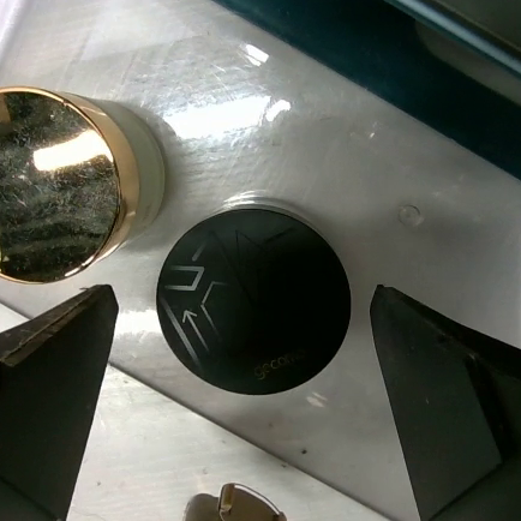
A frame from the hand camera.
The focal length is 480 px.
1. I need the distance between the fingertips and the round matte black jar at (253, 298).
4 millimeters
